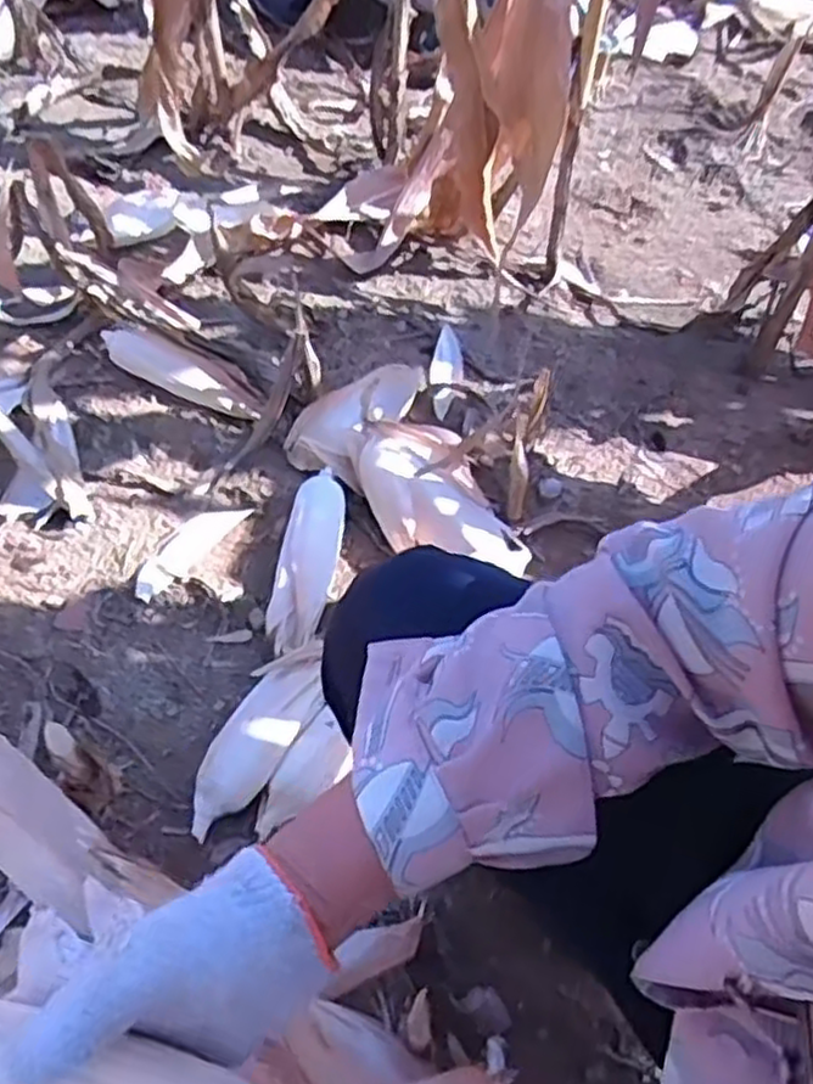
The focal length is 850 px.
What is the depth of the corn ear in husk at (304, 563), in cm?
91.2
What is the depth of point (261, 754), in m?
0.77
